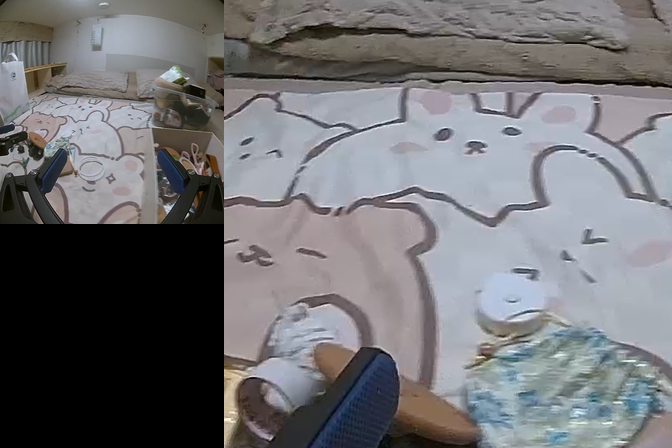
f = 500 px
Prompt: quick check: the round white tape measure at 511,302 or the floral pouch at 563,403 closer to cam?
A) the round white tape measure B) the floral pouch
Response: B)

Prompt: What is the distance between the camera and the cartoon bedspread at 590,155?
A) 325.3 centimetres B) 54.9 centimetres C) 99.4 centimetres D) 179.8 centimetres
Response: B)

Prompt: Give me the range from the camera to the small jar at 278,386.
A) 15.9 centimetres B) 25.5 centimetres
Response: B)

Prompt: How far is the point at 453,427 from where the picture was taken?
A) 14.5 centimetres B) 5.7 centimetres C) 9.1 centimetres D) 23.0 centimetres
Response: D)

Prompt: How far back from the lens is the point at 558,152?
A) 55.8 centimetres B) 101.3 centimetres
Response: A)

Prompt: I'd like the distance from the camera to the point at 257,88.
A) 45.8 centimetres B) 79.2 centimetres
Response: B)

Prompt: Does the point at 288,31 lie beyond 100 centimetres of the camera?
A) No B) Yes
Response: A)

